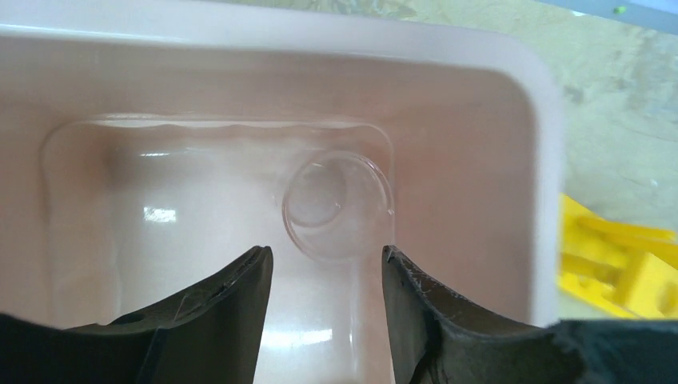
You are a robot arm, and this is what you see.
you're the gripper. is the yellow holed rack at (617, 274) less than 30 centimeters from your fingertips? yes
